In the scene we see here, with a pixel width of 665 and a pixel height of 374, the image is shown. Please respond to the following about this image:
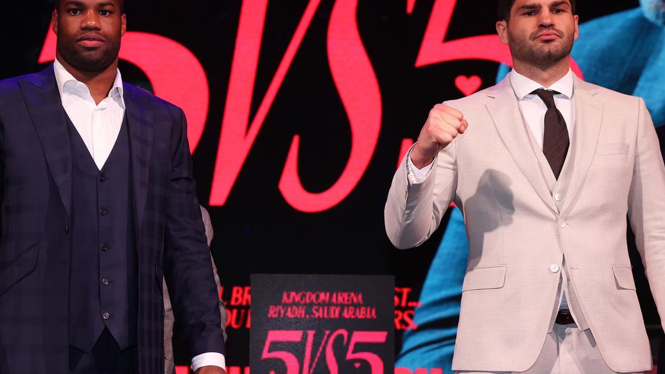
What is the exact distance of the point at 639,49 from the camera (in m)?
4.70

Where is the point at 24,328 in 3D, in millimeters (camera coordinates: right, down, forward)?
(-720, 330, 2046)

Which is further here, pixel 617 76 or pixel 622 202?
pixel 617 76

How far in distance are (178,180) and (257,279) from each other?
1771 mm

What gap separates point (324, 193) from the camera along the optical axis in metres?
4.61

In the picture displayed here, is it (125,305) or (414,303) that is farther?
(414,303)

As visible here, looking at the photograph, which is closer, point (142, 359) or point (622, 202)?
point (142, 359)

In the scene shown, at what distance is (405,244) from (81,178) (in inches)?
37.5

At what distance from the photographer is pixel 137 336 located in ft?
6.88

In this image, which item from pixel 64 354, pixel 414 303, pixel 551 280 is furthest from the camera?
pixel 414 303

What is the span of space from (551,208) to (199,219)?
3.23ft

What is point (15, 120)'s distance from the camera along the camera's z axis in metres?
2.13

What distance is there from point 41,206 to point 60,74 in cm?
42

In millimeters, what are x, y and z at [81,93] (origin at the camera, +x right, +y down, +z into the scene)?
(-664, -248, 2306)

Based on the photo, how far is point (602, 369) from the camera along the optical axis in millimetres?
2406

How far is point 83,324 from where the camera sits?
2077 mm

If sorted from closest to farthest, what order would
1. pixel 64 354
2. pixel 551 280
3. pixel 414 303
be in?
pixel 64 354 → pixel 551 280 → pixel 414 303

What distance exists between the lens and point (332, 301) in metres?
4.12

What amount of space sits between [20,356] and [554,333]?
1.39m

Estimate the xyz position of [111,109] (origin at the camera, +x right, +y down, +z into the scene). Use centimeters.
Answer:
(-58, -20, 230)

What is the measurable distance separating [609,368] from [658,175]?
60cm

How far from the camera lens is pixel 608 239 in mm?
2501

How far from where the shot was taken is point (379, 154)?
4.63m
